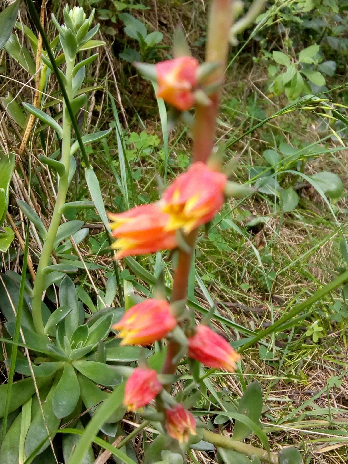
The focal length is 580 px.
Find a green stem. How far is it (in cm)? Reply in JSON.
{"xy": [56, 210], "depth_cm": 37.8}
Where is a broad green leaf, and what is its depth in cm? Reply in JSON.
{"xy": [42, 425], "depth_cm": 36.2}
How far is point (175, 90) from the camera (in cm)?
23.4
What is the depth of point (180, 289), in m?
0.27
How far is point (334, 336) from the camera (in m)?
0.51
